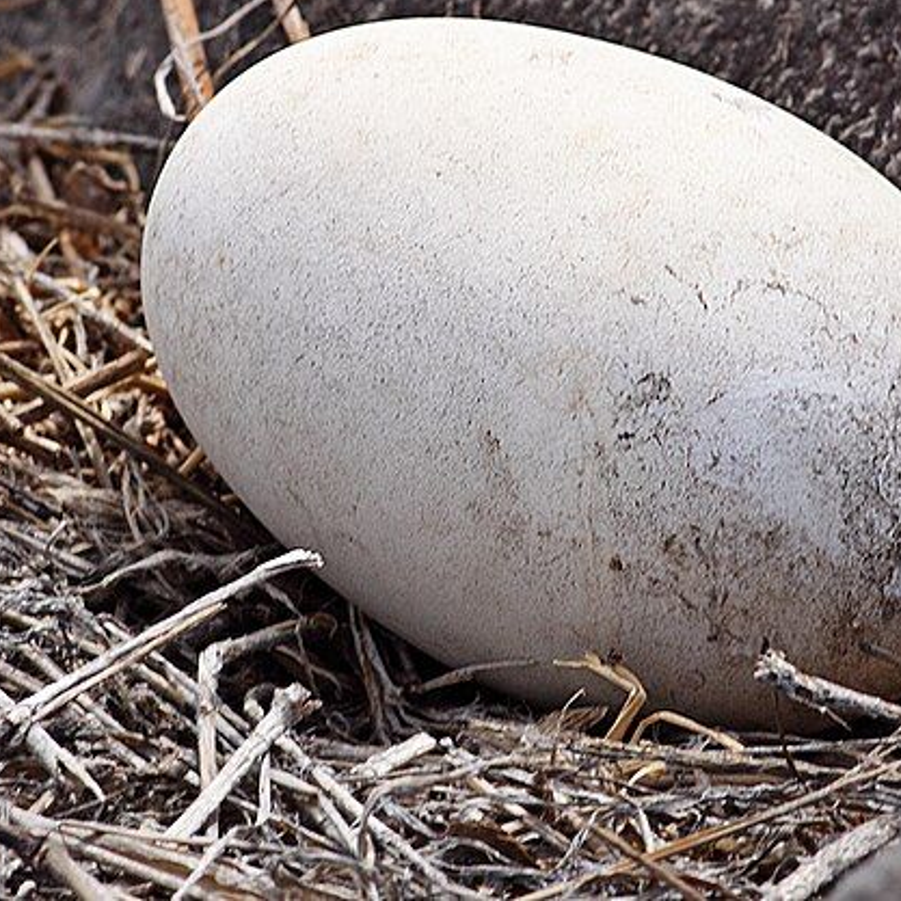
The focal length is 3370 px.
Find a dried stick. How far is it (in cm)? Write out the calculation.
Position in the image: (150, 640)
Edge pixels: (3, 724), (310, 552)
Size in the image = √((310 - 3)² + (724 - 552)²) = 352 px
Physical size ≈ 3.8 cm
Depth = focal length · physical size / size in the image = 3370 · 3.8 / 352 = 36.4 cm
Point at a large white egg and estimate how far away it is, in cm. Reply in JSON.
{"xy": [584, 364], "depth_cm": 36.9}
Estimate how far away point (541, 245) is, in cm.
37.2
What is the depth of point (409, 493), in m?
0.37
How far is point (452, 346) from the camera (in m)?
0.37
